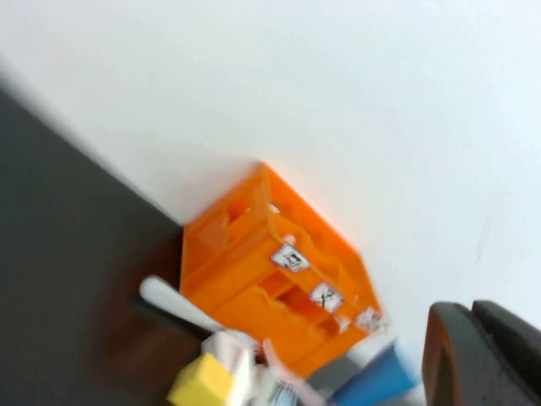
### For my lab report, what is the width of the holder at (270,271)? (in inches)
8.9in

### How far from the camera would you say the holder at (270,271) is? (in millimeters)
483mm

